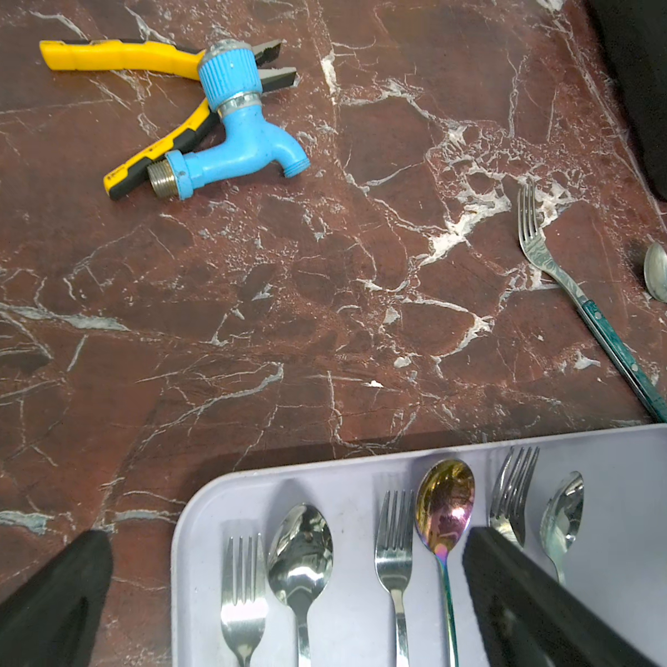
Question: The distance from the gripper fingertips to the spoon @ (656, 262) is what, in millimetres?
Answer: 402 mm

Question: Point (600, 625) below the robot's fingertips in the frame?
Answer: yes

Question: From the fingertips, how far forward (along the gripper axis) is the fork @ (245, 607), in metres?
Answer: 0.053 m

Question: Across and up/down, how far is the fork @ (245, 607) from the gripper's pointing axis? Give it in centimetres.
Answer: 2.2 cm left, 12.5 cm down

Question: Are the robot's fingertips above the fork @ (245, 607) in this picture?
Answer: yes

